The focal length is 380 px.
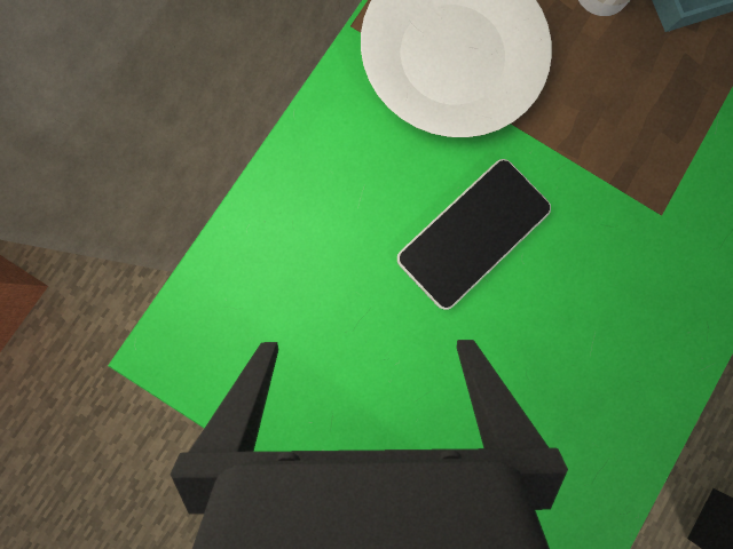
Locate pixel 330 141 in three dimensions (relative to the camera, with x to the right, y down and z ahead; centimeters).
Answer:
(-3.7, -13.9, 39.1)

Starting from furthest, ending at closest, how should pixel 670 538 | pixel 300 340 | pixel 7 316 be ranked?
pixel 670 538, pixel 7 316, pixel 300 340

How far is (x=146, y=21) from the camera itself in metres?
0.535

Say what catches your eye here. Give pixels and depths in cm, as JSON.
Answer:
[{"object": "phone", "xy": [473, 233], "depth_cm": 38.0}, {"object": "plate", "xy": [456, 61], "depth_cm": 39.8}]

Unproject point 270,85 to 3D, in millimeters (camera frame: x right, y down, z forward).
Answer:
(-237, -469, 932)

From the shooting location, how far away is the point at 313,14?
920mm

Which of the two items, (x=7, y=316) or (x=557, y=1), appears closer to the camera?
(x=557, y=1)

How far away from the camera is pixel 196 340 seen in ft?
1.212

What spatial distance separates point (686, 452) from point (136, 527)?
5.197ft

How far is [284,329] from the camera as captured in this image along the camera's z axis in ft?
1.225

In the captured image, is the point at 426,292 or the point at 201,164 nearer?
the point at 426,292

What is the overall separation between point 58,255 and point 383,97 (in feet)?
3.805

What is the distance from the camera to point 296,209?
38.4cm

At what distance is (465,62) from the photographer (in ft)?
1.307

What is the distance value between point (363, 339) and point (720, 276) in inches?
14.93

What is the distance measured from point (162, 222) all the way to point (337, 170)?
0.634 metres

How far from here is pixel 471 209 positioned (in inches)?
15.03

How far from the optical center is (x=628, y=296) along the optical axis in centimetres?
38.9
